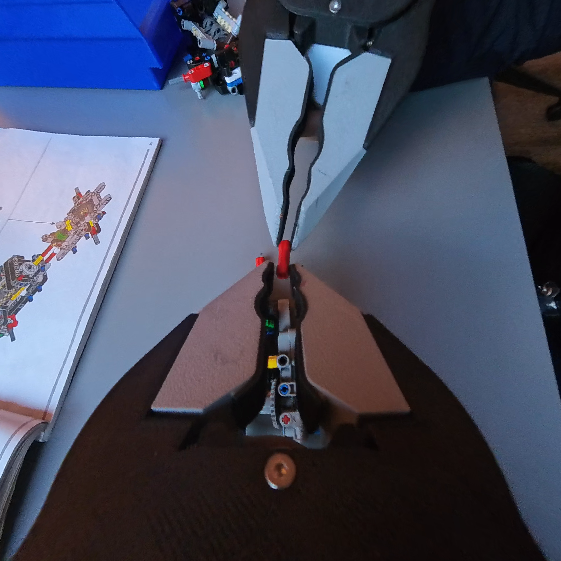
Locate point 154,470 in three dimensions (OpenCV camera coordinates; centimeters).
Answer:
(-2.4, 3.7, 4.9)

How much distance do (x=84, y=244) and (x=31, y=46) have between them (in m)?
0.217

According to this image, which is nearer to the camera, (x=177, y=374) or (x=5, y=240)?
(x=177, y=374)

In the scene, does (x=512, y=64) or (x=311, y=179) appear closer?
(x=311, y=179)

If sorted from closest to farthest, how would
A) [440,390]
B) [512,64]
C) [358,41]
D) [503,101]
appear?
[440,390] < [358,41] < [512,64] < [503,101]

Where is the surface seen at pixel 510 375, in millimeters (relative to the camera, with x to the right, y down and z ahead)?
(146, 61, 161)

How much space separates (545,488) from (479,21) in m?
0.322

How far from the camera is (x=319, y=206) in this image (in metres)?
0.145

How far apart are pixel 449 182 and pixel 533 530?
0.748 ft

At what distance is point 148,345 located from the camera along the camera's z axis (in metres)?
0.198

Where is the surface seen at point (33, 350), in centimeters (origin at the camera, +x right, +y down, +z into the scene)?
(-19.4, 5.5, 20.3)

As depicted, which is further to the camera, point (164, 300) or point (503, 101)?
point (503, 101)

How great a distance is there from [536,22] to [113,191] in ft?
1.234

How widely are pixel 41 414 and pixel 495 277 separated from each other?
0.340 meters

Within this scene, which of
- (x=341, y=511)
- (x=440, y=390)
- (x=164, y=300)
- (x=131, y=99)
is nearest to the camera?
(x=341, y=511)

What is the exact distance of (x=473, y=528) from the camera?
4.1cm

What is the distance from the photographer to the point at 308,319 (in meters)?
0.093

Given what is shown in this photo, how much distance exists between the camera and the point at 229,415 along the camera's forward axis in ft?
0.218

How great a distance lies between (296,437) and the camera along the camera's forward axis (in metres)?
0.152

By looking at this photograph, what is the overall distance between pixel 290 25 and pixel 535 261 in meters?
0.291

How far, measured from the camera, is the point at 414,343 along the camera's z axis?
175 millimetres

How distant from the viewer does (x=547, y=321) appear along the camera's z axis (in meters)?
0.218

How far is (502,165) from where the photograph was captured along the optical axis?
21.2cm
